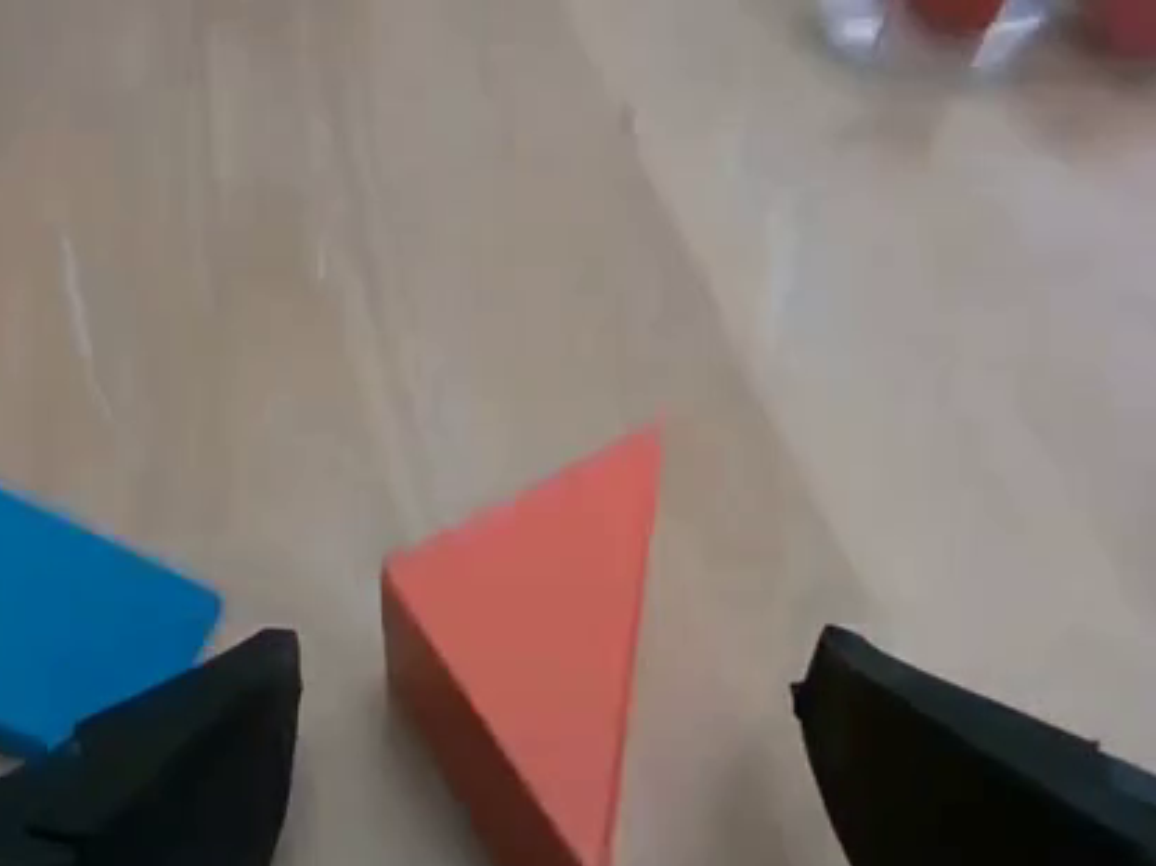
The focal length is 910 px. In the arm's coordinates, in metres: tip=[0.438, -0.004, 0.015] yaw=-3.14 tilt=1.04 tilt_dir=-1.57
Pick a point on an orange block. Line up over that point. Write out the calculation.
Orange block: at (516, 588)
Spot straight below the gripper: (563, 659)
Offset right in the image ≈ -0.006 m
Offset up in the image ≈ 0.002 m
Image right, in the arm's axes = (cos(yaw), sin(yaw)) = (cos(-3.14), sin(-3.14)) = (-1.000, -0.002)
Image up, in the arm's axes = (-sin(yaw), cos(yaw)) = (0.002, -1.000)
Move = offset right × image right + offset up × image up = -0.006 × (-1.000, -0.002) + 0.002 × (0.002, -1.000) = (0.006, -0.002) m
New position = tip + move = (0.438, -0.004) + (0.006, -0.002) = (0.444, -0.006) m
Length of the move = √(0.006² + (-0.002)²) = 0.006 m
Lined up already (within 0.02 m)? 0.006 < 0.02, so yes
